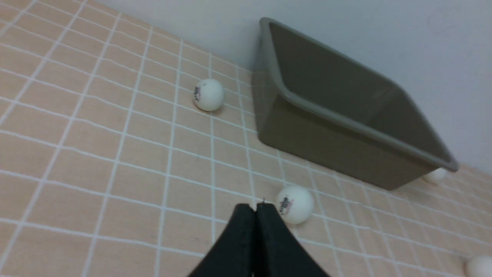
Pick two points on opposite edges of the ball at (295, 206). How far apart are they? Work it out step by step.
Real size ≈ 3.8 cm
Endpoints: (286, 187), (303, 221)
Size in the image = √((303 - 286)² + (221 - 187)²) = 38 px
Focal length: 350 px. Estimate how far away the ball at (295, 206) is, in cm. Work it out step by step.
Distance = focal length × real size / size in the image = 350 × 3.8 / 38 = 35.0 cm
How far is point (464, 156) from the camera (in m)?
0.79
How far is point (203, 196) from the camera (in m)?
0.33
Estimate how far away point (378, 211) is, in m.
0.47
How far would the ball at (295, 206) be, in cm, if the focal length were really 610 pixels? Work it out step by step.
Distance = focal length × real size / size in the image = 610 × 3.8 / 38 = 61.0 cm
